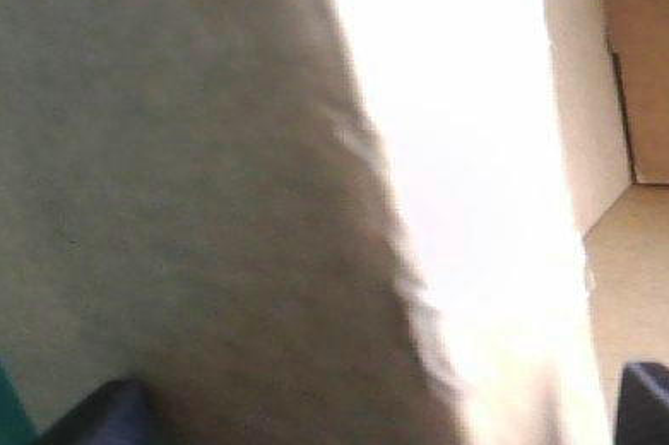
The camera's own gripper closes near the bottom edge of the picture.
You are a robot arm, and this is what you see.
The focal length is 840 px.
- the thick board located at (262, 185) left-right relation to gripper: left
